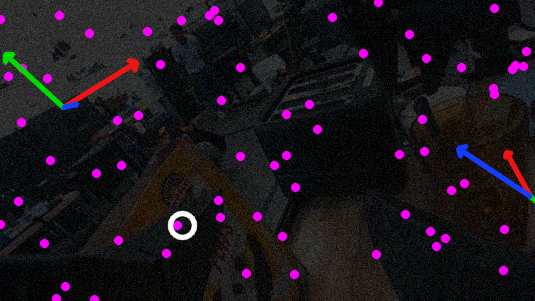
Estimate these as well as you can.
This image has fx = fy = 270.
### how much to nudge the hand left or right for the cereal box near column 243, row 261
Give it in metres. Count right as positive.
-0.038

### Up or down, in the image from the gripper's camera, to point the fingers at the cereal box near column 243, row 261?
down

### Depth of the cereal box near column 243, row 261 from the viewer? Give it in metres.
0.285

